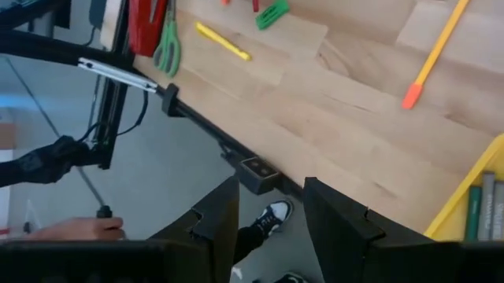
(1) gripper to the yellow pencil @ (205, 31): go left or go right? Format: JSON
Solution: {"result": "left"}
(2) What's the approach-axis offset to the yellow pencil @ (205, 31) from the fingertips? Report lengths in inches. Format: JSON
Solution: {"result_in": 14.6}
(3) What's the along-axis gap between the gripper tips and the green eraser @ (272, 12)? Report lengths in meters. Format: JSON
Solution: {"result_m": 0.298}
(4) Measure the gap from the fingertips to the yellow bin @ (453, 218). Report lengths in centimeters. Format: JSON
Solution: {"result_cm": 23.7}
